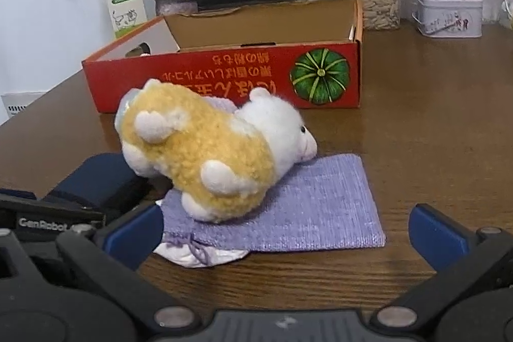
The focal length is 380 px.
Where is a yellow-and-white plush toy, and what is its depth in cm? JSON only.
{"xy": [220, 157], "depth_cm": 20.6}
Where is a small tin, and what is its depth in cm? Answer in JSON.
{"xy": [443, 15], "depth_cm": 54.6}
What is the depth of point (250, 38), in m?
0.596
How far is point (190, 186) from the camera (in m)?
0.211
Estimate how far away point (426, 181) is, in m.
0.265
